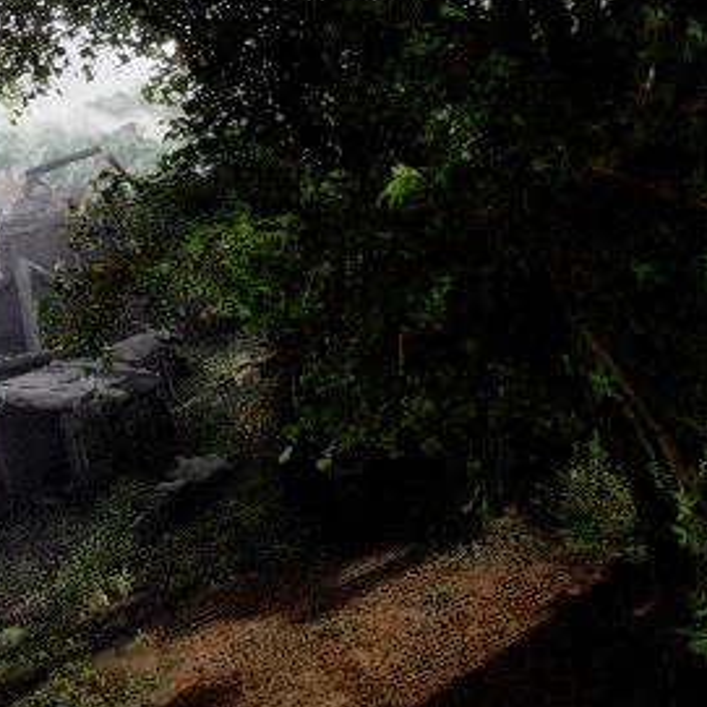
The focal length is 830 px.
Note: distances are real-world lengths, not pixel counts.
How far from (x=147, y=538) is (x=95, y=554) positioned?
1.55 metres

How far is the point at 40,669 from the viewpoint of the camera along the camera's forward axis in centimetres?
1338

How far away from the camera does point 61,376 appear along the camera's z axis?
22431 millimetres

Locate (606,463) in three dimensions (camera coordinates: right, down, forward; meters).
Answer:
(4.69, 1.97, 15.38)

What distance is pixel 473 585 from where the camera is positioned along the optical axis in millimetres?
12738

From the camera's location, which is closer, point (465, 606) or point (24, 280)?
point (465, 606)

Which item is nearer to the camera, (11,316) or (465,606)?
(465,606)

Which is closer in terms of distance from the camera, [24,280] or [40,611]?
[40,611]

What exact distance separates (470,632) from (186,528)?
7.82m

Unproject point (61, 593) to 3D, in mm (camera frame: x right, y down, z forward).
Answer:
(-5201, 4246, 15571)

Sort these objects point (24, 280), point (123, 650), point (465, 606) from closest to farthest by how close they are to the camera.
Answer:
1. point (465, 606)
2. point (123, 650)
3. point (24, 280)

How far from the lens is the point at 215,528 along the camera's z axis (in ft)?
57.7

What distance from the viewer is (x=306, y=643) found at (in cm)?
1229

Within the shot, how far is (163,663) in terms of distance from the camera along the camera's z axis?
12704 millimetres

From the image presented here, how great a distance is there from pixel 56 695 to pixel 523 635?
22.0 feet

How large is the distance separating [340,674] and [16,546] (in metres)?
10.6

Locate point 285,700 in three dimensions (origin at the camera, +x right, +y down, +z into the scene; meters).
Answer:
(-0.83, 4.37, 11.03)

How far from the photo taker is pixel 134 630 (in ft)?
45.8

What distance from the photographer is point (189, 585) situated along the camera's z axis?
1516 cm

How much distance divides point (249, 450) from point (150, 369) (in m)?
4.82

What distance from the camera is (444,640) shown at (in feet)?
37.8

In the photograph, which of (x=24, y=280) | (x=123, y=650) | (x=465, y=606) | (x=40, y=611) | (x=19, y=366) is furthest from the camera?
(x=24, y=280)

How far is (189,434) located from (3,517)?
17.5 feet
